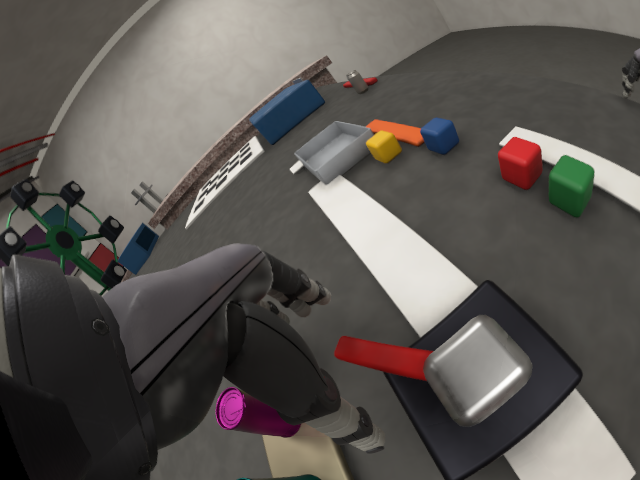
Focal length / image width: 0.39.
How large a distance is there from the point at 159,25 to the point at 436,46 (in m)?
5.256

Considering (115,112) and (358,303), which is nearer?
(358,303)

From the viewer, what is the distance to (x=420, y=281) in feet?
0.877

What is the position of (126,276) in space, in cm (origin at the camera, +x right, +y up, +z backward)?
(-223.9, -42.2, -227.2)

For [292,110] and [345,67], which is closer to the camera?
[292,110]

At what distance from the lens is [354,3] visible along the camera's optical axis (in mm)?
3252

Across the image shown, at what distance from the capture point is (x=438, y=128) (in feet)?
1.164

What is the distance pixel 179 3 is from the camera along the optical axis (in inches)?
94.90

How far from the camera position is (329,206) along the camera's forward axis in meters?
0.483

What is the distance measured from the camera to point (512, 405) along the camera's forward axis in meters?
0.111

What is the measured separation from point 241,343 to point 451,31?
7.019m

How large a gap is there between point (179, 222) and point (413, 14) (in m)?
5.946

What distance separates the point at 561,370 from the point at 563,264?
4.91 inches

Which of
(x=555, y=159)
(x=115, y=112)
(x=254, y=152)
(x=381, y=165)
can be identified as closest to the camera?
(x=555, y=159)

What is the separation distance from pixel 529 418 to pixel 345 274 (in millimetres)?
295

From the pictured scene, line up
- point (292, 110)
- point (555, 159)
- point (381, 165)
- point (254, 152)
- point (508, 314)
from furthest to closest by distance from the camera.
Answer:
point (254, 152), point (292, 110), point (381, 165), point (555, 159), point (508, 314)

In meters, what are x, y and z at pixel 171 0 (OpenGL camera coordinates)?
(-2.560, 4.130, -2.316)

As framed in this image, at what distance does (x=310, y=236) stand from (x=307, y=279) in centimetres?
31.2

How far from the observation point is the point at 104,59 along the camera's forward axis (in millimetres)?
2400

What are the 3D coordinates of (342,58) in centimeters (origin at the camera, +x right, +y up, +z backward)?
(42.4, 341.7, -384.1)

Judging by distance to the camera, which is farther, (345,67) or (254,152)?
(345,67)

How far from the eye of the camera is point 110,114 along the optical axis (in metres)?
2.983

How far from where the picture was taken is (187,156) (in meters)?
3.937
